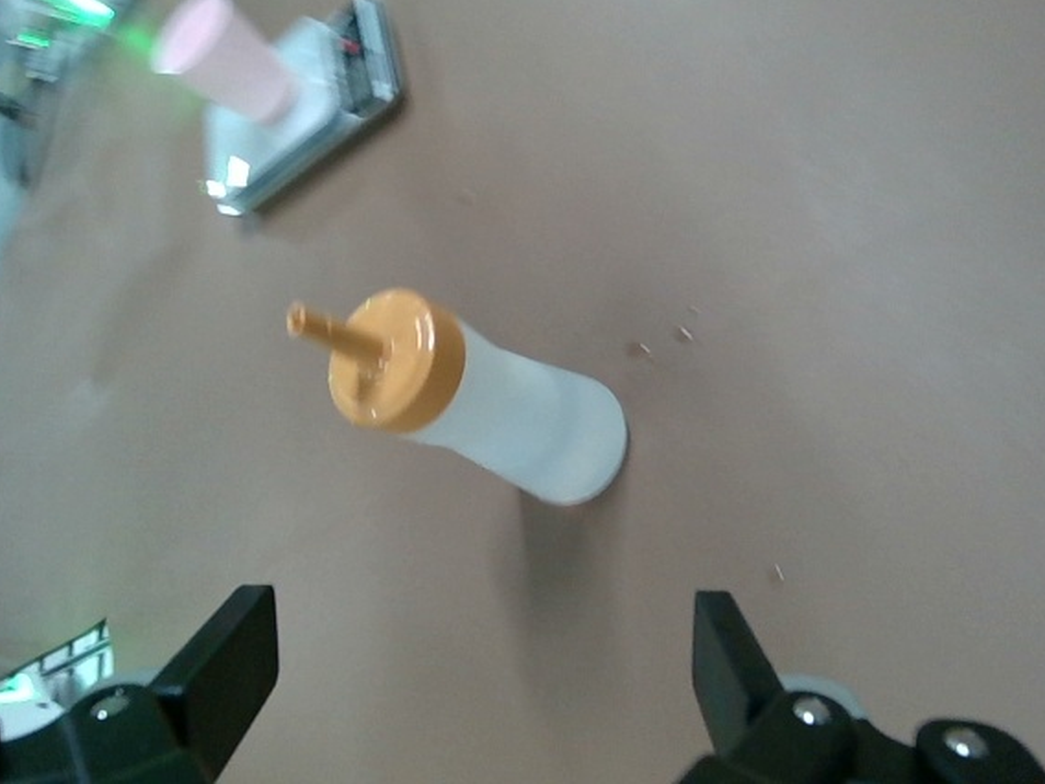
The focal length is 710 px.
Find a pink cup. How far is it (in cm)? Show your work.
Pixel: (208, 46)
Edges: (210, 98), (249, 25)
Size in pixels = √((249 - 210)² + (98 - 25)²) = 83 px
Actual size ≈ 6.6 cm
Distance = focal length · actual size / size in pixels = 710 · 6.6 / 83 = 56.5 cm
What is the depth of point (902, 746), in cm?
10.4
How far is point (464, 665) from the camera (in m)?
0.38
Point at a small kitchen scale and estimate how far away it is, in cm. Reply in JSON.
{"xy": [343, 57], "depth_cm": 62.0}
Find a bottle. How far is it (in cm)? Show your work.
Pixel: (416, 374)
Edges: (431, 445), (477, 334)
Size in pixels = √((477 - 431)² + (445 - 334)²) = 120 px
Actual size ≈ 4.6 cm
Distance = focal length · actual size / size in pixels = 710 · 4.6 / 120 = 27.2 cm
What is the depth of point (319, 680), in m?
0.43
